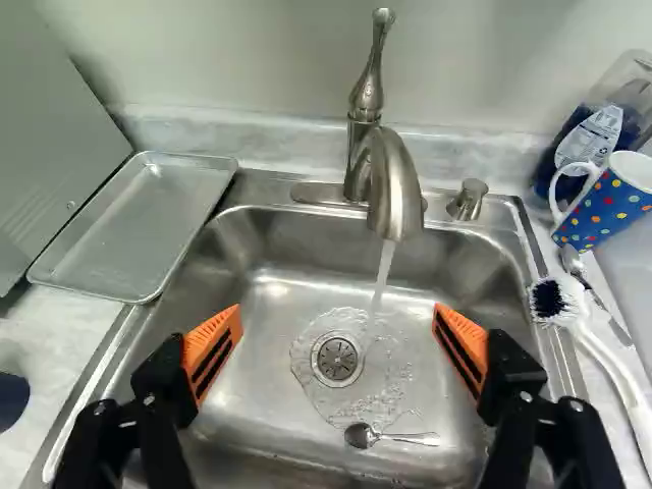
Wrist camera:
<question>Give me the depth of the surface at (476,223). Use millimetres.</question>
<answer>445</answer>
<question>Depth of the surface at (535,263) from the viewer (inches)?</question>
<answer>15.8</answer>
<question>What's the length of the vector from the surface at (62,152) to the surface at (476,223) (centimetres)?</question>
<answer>71.9</answer>
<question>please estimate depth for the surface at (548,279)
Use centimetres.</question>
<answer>34.6</answer>
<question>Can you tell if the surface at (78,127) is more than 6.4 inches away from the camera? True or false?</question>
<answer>true</answer>
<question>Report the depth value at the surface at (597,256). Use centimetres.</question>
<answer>39.8</answer>
